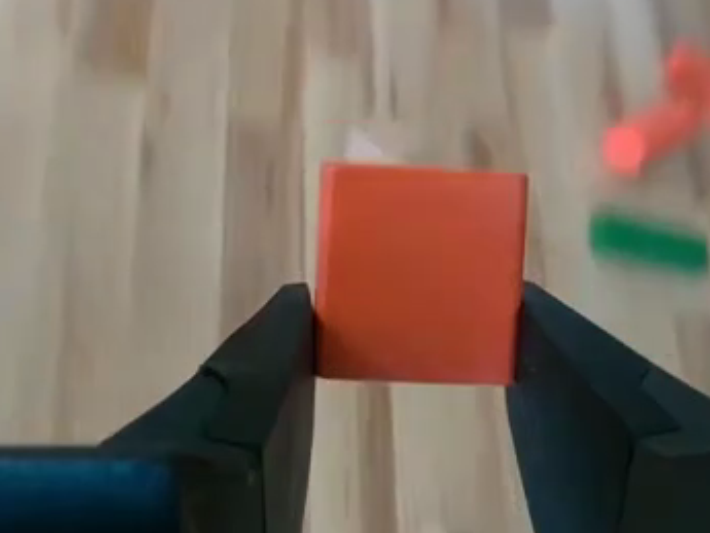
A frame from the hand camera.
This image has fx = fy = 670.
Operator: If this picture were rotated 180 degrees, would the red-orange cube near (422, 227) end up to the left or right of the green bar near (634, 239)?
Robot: right
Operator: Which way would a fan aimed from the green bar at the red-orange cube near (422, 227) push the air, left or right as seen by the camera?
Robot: left
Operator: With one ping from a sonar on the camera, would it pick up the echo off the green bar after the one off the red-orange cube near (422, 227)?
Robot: yes
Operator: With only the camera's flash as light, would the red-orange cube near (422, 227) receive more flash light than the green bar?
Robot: yes
